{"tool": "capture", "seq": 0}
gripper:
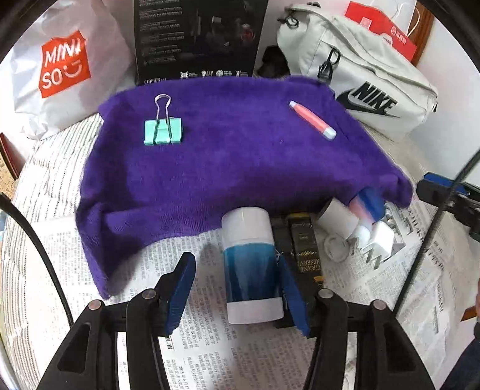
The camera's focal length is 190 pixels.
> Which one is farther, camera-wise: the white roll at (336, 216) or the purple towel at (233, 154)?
The purple towel is the farther one.
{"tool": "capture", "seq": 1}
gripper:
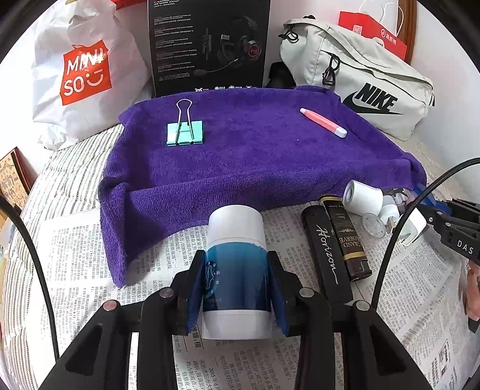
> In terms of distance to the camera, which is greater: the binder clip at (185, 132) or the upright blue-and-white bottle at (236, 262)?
That's the binder clip.
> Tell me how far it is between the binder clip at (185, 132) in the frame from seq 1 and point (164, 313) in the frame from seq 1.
Just about 18.8 cm.
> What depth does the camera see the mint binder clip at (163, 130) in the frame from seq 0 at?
About 18.8 cm.
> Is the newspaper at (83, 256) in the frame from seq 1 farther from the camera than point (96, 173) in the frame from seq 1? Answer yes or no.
No
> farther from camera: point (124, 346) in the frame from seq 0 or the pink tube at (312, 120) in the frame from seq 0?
It would be the pink tube at (312, 120) in the frame from seq 0.
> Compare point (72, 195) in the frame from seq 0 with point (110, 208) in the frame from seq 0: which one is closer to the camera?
It looks like point (110, 208) in the frame from seq 0 is nearer.
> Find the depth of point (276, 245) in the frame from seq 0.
About 14.1 cm from the camera.
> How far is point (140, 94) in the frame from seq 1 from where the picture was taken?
It's roughly 27.7 cm from the lens.
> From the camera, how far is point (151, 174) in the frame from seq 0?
17.0 cm from the camera.
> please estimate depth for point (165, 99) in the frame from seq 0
It's 22.6 cm away.
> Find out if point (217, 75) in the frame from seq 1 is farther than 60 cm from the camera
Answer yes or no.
No
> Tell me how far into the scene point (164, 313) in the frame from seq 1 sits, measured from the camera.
Looks like 6.1 cm.
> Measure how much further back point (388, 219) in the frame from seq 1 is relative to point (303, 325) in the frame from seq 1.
Close to 7.8 cm.
